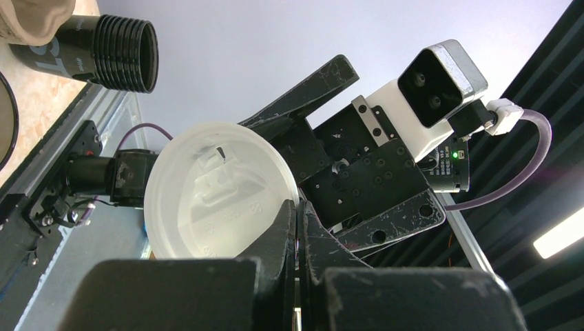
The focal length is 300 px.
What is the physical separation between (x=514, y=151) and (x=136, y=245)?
2.54 meters

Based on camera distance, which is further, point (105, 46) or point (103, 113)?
point (103, 113)

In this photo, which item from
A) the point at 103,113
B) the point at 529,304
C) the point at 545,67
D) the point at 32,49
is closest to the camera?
the point at 32,49

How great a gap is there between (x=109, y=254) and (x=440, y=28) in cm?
87.7

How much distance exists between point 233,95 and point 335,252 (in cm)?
71.5

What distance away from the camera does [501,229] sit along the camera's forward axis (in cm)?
246.9

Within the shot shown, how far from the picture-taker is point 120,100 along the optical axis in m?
0.64

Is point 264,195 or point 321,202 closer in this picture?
point 264,195

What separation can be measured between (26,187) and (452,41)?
19.58 inches

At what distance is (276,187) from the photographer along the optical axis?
5.89 inches

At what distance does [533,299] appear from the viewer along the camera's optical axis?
212.5cm

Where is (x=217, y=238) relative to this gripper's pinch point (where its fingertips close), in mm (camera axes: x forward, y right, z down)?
(14, -44, 21)

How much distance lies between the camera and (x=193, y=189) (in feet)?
0.55

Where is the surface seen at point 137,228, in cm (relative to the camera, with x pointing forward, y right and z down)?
(80.0, -43.2, 17.0)

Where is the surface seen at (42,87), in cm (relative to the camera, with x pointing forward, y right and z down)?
(39.3, -34.0, -10.4)

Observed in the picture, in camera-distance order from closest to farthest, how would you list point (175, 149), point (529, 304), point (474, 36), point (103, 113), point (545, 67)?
1. point (175, 149)
2. point (103, 113)
3. point (474, 36)
4. point (545, 67)
5. point (529, 304)

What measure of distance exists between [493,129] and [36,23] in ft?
1.28

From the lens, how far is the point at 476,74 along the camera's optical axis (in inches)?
7.06

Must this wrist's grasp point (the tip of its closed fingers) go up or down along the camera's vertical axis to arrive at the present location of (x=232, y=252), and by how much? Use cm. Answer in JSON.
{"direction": "down", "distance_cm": 2.9}

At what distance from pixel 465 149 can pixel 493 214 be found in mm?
2813

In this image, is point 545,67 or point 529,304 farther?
point 529,304

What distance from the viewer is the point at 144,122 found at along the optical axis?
30.58 inches

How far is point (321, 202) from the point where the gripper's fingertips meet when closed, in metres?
0.08

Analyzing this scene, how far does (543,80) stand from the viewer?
196.0 cm

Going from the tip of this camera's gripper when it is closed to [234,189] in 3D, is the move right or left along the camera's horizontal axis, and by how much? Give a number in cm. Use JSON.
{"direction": "left", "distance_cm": 3.4}

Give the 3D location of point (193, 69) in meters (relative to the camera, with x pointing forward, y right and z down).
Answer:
(0.689, -0.240, -0.223)

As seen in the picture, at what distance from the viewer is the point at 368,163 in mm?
209
